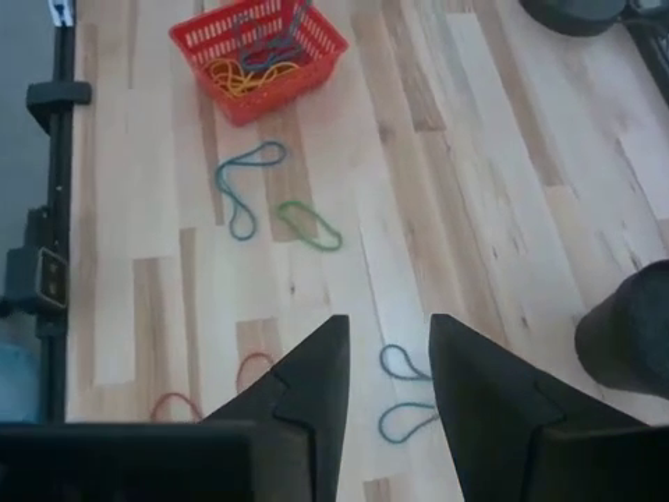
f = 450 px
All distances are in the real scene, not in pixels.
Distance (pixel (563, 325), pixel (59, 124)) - 0.556 meters
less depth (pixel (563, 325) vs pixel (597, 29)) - pixel (563, 325)
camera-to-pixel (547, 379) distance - 0.071 meters
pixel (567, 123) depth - 0.553 meters
